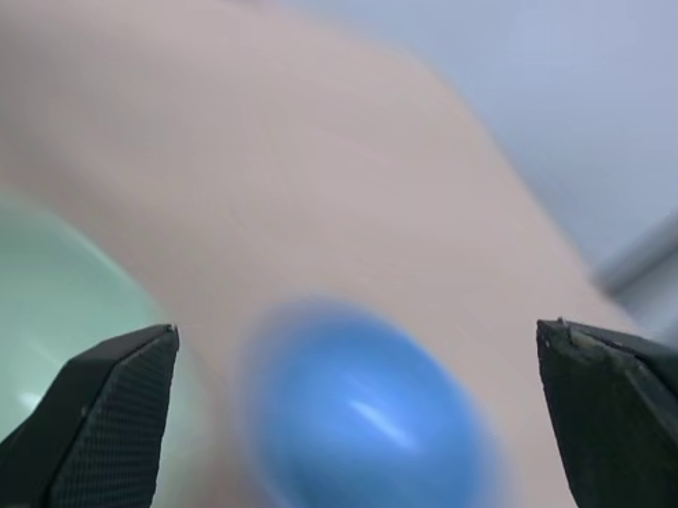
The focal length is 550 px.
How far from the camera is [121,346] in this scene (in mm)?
84

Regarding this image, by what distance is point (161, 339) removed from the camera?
0.094 meters

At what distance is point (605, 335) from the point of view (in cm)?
8.6

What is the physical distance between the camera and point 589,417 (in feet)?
0.273

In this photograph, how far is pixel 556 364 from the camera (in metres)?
0.096

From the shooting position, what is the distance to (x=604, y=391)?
3.11 inches

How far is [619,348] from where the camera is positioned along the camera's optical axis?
0.080 meters

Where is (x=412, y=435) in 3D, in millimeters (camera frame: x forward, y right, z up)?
(297, 40, -100)

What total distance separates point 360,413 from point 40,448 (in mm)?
251

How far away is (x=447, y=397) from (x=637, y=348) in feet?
0.733

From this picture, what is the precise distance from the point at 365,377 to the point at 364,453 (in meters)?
0.041

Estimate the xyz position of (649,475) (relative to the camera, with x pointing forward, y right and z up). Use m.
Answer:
(0.068, 0.039, -0.028)

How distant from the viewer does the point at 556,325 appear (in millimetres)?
100

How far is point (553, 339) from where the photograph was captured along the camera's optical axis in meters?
0.099

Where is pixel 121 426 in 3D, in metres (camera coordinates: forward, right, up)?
(0.073, -0.030, -0.024)
